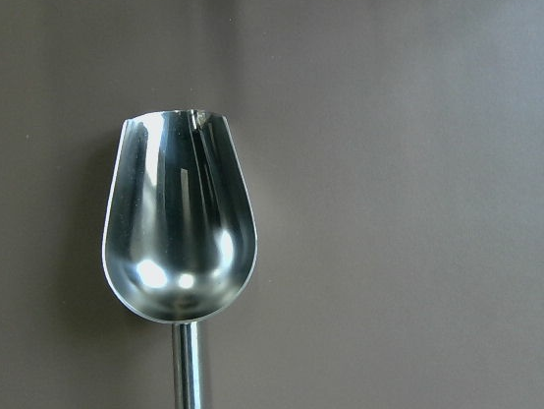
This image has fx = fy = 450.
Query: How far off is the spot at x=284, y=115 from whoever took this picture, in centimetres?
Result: About 33.0 cm.
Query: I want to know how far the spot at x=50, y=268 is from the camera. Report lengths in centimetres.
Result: About 31.8 cm.
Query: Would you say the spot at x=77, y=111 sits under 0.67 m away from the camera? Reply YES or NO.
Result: YES.
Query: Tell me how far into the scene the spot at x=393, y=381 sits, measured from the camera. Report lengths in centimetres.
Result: About 32.9 cm.
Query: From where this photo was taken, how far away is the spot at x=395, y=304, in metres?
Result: About 0.331 m.
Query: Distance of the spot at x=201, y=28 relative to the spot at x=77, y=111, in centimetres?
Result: About 10.8 cm.
